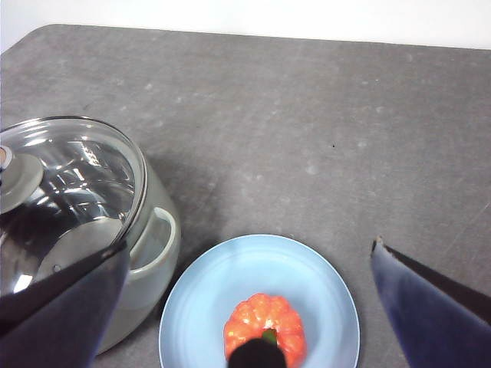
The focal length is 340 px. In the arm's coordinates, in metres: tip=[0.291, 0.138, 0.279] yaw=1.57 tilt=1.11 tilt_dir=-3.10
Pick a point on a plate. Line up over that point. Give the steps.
Plate: at (231, 291)
Spot straight below the gripper: (263, 341)
Error right in the image: about -0.043 m
Error up in the image: about 0.103 m
Image right, in the arm's axes = (cos(yaw), sin(yaw)) = (cos(1.57), sin(1.57)) = (0.001, 1.000)
Image up, in the arm's axes = (-sin(yaw), cos(yaw)) = (-1.000, 0.001)
Move = error right * image right + error up * image up = -0.043 * (0.001, 1.000) + 0.103 * (-1.000, 0.001) = (-0.103, -0.043) m
Goal = tip + move = (0.291, 0.138) + (-0.103, -0.043) = (0.188, 0.095) m
Distance to move = sqrt((-0.103)^2 + (-0.043)^2) = 0.112 m
Lined up already (within 0.02 m)? 0.112 >= 0.02, so no
